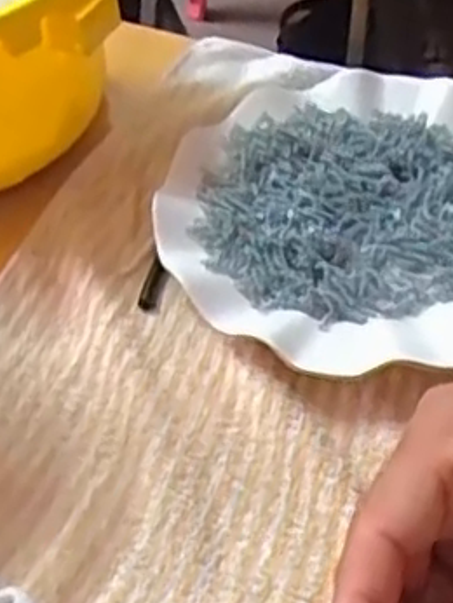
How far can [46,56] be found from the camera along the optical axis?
0.434 metres

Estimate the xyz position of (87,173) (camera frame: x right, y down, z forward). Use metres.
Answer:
(-0.068, -0.063, 0.498)

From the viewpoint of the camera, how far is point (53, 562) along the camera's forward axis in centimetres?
35.5

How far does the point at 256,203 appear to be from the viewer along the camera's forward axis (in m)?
0.451

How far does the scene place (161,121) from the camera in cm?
52.1

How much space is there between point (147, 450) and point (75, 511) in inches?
1.31

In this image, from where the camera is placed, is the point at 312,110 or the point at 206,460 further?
the point at 312,110

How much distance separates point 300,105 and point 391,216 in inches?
3.32

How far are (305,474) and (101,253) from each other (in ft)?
0.492

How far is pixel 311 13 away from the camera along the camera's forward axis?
135.9 cm

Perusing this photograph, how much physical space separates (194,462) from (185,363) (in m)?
0.050

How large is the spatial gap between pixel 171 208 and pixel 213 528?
0.494 ft

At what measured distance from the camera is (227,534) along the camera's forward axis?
0.357 meters

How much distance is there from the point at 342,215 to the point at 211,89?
5.06 inches

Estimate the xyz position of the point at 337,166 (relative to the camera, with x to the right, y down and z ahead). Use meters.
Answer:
(0.051, -0.062, 0.464)

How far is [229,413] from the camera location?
39.5 centimetres

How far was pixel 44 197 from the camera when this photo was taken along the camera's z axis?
1.740 feet

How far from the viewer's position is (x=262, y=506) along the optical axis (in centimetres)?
36.6

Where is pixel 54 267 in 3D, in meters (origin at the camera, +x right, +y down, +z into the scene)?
(-0.077, -0.015, 0.452)
